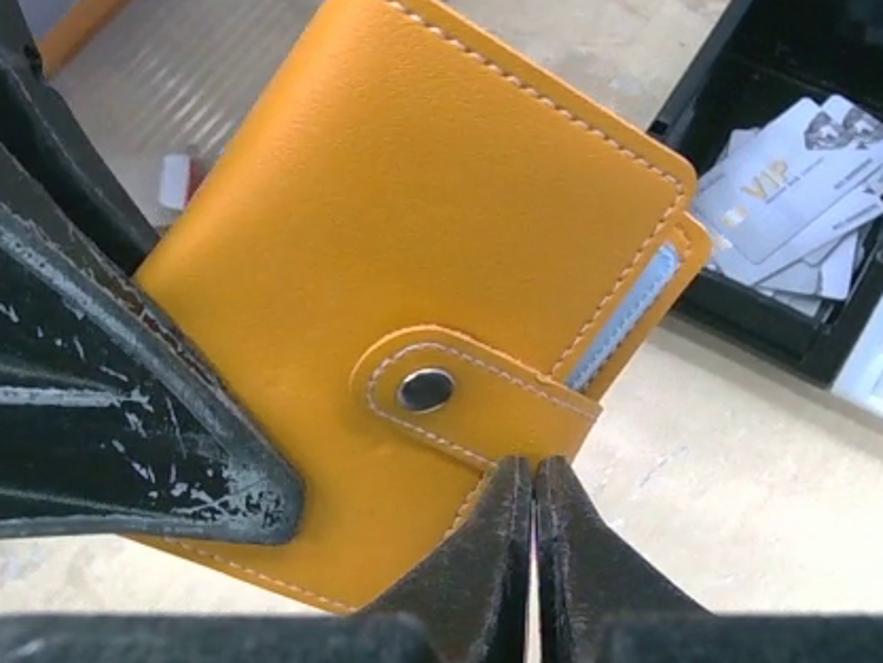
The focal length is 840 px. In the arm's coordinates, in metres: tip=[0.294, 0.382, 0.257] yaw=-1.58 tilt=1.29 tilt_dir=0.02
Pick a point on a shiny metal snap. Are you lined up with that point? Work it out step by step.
Shiny metal snap: at (428, 386)
Going straight down, the gripper lands at: (597, 629)
Error right in the image: about -0.016 m
Error up in the image: about 0.011 m
Image right, in the arm's axes = (cos(yaw), sin(yaw)) = (cos(-1.58), sin(-1.58)) = (-0.009, -1.000)
Image up, in the arm's axes = (-sin(yaw), cos(yaw)) = (1.000, -0.009)
Move = error right * image right + error up * image up = -0.016 * (-0.009, -1.000) + 0.011 * (1.000, -0.009) = (0.011, 0.016) m
Goal = tip + move = (0.294, 0.382) + (0.011, 0.016) = (0.305, 0.398) m
Distance to move = sqrt(0.011^2 + 0.016^2) = 0.019 m
Lined up (within 0.02 m)? 0.019 < 0.02, so yes
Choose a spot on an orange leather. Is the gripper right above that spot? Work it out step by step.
Orange leather: at (418, 204)
Going straight down, the gripper lands at: (597, 629)
Error right in the image: about -0.013 m
Error up in the image: about 0.032 m
Image right, in the arm's axes = (cos(yaw), sin(yaw)) = (cos(-1.58), sin(-1.58)) = (-0.009, -1.000)
Image up, in the arm's axes = (-sin(yaw), cos(yaw)) = (1.000, -0.009)
Move = error right * image right + error up * image up = -0.013 * (-0.009, -1.000) + 0.032 * (1.000, -0.009) = (0.032, 0.013) m
Goal = tip + move = (0.294, 0.382) + (0.032, 0.013) = (0.326, 0.395) m
Distance to move = sqrt(0.032^2 + 0.013^2) = 0.035 m
Lined up (within 0.02 m)? 0.035 >= 0.02, so no
